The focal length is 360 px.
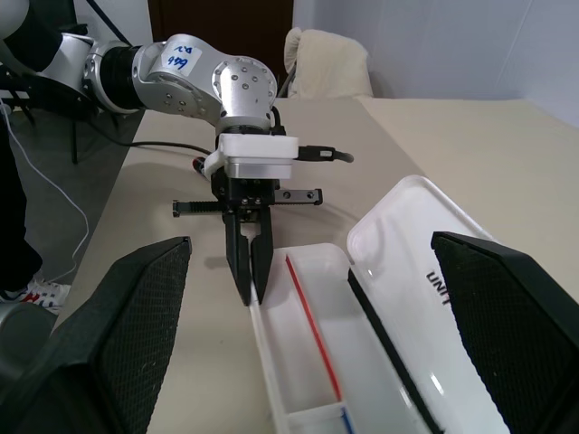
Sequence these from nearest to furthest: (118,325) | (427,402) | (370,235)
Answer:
(118,325) → (427,402) → (370,235)

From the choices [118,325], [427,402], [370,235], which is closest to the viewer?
[118,325]

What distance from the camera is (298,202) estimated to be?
0.317 m

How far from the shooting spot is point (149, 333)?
71mm

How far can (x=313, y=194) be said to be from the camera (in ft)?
1.064

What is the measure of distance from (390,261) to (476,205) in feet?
0.727

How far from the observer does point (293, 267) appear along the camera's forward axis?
1.014 feet

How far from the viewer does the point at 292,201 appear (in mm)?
311

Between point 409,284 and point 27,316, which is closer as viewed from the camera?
point 409,284

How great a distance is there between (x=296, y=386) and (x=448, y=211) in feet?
0.505

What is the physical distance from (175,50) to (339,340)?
26.8 centimetres

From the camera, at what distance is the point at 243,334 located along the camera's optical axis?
253 millimetres

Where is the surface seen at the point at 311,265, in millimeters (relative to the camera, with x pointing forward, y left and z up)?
(314, -24, -43)

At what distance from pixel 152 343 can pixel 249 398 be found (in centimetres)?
16.7

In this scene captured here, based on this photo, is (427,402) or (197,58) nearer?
(427,402)

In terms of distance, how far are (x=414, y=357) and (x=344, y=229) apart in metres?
0.157

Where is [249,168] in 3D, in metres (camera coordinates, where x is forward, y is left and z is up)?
(0.254, 0.025, 0.034)

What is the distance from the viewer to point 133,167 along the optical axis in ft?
1.381

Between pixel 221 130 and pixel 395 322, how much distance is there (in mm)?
202

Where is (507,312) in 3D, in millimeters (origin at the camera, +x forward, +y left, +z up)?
(70, -44, -19)

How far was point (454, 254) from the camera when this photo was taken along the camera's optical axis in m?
0.093

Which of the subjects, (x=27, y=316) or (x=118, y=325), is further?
(x=27, y=316)

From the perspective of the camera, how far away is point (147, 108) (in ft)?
1.132
